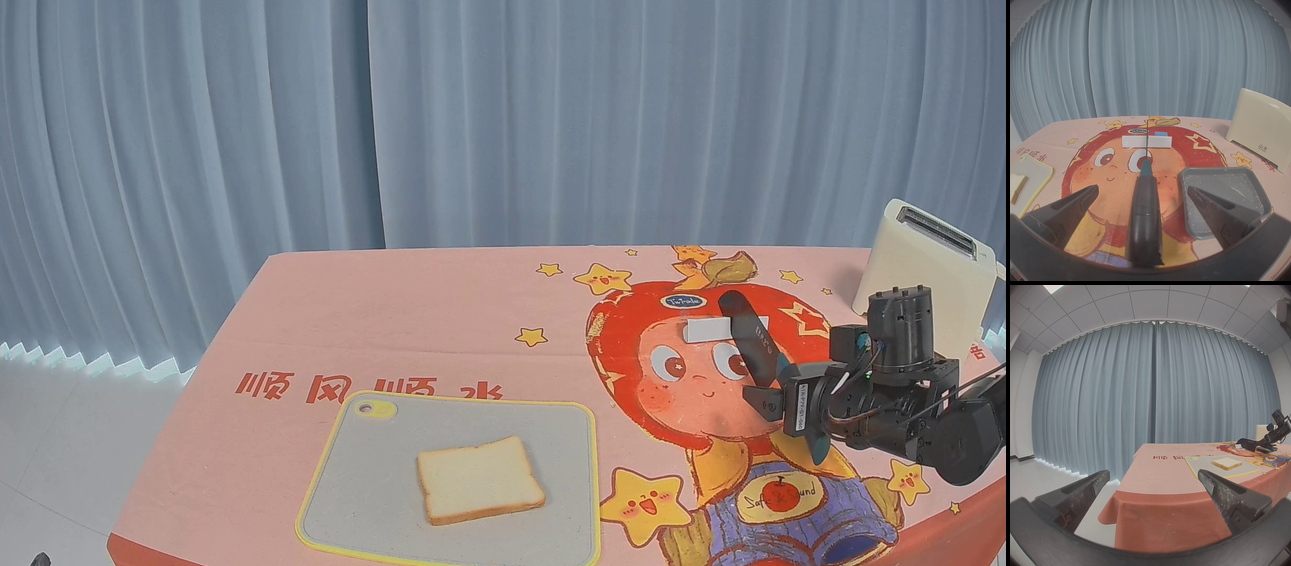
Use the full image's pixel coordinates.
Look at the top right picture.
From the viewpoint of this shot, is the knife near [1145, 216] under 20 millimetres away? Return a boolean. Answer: False
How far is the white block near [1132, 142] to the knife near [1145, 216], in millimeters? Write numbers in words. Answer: One hundred seventy-six millimetres.
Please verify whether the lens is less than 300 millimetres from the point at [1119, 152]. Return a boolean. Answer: True
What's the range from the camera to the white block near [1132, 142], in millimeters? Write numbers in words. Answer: Two hundred eighteen millimetres.
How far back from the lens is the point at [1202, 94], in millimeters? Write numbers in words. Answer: Seven hundred ninety-nine millimetres.
